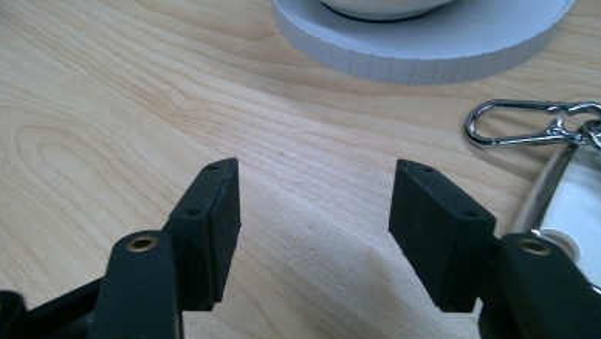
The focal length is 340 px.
Q1. Compute the depth of pixel (54, 118) in camera coordinates. Roughly is fine.
A1. The estimated depth of pixel (54, 118) from the camera is 17 centimetres.

Q2. Compute the depth of pixel (401, 270) in camera coordinates. Roughly is fine.
A2. The estimated depth of pixel (401, 270) from the camera is 12 centimetres.

Q3. Compute the depth of pixel (370, 262) in camera coordinates. Roughly is fine.
A3. The estimated depth of pixel (370, 262) from the camera is 12 centimetres.

Q4. Compute the depth of pixel (581, 231) in camera coordinates. Roughly is fine.
A4. The estimated depth of pixel (581, 231) from the camera is 11 centimetres.

Q5. Compute the depth of pixel (120, 202) in camera coordinates. Roughly is fine.
A5. The estimated depth of pixel (120, 202) from the camera is 14 centimetres.

Q6. Compute the depth of pixel (394, 321) in camera coordinates. Roughly is fine.
A6. The estimated depth of pixel (394, 321) from the camera is 11 centimetres.

Q7. please estimate depth for pixel (533, 41)
Roughly is fine.
A7. Pixel (533, 41) is at a depth of 16 centimetres.

